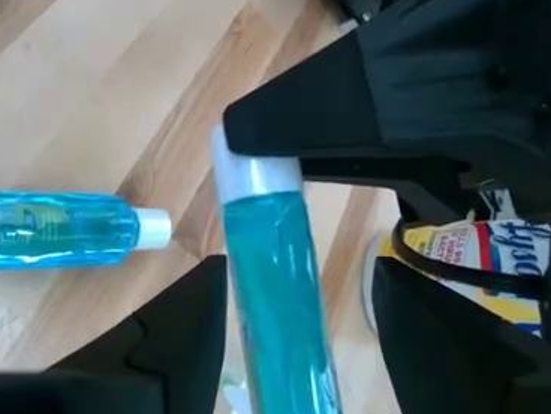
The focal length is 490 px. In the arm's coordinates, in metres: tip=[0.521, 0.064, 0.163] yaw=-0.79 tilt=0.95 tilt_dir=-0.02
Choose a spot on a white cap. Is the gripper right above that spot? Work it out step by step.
White cap: at (153, 218)
Going straight down, the gripper lands at: (291, 275)
Gap right in the picture ≈ 0.057 m, after correcting for the viewing angle (in raw pixels, the point is left of the landing spot)
Gap up in the picture ≈ 0.041 m
Picture right, in the arm's axes = (cos(yaw), sin(yaw)) = (cos(-0.79), sin(-0.79)) = (0.704, -0.710)
Picture up, in the arm's axes = (-sin(yaw), cos(yaw)) = (0.710, 0.704)
Move = gap right × picture right + gap up × picture up = 0.057 × (0.704, -0.710) + 0.041 × (0.710, 0.704) = (0.069, -0.012) m
Goal = tip + move = (0.521, 0.064) + (0.069, -0.012) = (0.590, 0.052) m
Length of the move = √(0.069² + (-0.012)²) = 0.070 m
Lined up (within 0.02 m)? 0.070 ≥ 0.02, so no
